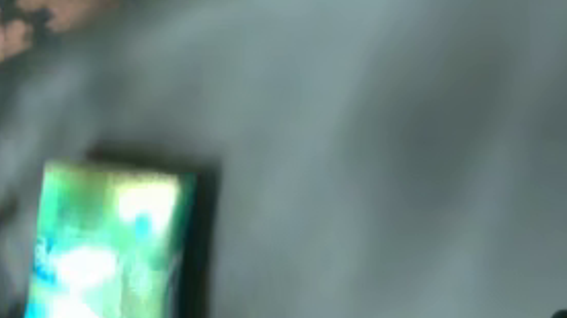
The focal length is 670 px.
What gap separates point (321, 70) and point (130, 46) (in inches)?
2.92

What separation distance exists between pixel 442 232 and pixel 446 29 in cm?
7.2

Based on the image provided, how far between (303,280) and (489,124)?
0.282 ft

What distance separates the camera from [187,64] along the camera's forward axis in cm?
25.2

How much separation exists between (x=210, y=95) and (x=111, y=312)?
8.7 cm

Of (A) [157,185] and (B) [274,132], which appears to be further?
(B) [274,132]

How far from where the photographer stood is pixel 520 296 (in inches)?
9.43

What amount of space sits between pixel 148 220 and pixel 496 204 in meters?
0.120

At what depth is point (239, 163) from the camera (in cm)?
25.0

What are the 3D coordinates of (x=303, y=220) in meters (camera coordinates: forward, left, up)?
(0.248, -0.006, -0.022)

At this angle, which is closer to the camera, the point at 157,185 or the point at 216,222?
the point at 157,185

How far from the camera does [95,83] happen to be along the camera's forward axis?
10.05 inches

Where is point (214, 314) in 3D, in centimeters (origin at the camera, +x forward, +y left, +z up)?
(25.0, 2.6, -5.8)

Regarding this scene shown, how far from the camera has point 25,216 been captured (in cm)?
25.7

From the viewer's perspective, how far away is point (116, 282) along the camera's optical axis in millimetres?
224

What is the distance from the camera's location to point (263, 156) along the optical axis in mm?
249

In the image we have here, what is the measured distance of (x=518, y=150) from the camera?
24.1cm

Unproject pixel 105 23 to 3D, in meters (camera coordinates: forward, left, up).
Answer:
(0.246, 0.068, 0.052)

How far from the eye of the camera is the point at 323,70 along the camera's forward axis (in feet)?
0.813

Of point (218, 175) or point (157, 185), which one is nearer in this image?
point (157, 185)
